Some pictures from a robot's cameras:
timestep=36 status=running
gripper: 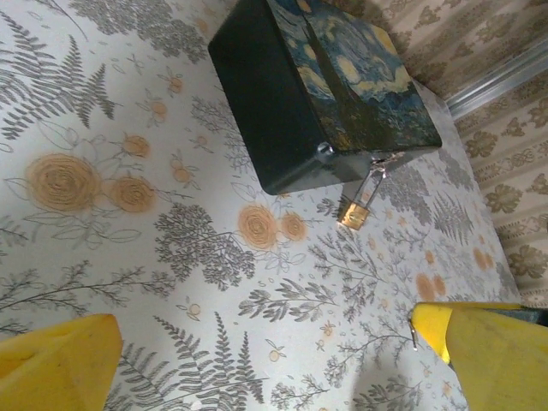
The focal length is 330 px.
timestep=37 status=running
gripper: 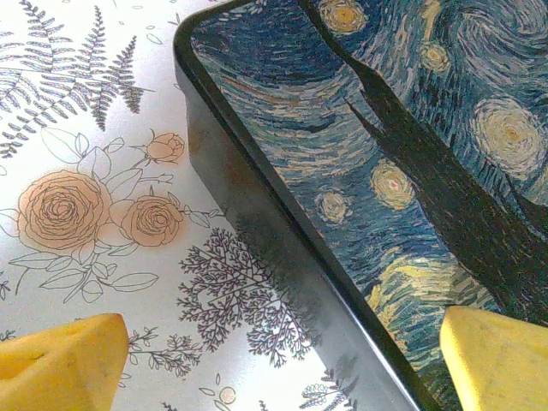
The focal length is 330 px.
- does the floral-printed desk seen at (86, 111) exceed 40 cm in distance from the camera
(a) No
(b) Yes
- (a)
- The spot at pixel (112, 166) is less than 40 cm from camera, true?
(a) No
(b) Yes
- (b)
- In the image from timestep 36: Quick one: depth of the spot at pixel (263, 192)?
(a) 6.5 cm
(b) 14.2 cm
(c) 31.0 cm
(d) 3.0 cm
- (c)
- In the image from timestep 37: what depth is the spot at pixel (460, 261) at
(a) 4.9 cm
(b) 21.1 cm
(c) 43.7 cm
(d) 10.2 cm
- (d)
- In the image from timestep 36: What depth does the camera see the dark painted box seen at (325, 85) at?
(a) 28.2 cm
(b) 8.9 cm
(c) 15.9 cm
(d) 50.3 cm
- (a)
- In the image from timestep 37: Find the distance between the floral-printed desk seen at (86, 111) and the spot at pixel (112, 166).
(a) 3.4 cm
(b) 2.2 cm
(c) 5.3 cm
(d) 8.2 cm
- (a)
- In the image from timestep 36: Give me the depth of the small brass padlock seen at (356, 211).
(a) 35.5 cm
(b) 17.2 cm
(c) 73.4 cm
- (a)
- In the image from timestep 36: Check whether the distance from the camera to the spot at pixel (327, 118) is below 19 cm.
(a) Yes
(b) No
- (b)
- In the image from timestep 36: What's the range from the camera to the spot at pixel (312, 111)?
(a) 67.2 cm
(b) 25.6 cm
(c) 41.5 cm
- (b)
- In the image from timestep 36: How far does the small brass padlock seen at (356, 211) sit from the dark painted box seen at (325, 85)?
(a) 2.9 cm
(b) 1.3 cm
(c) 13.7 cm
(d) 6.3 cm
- (c)
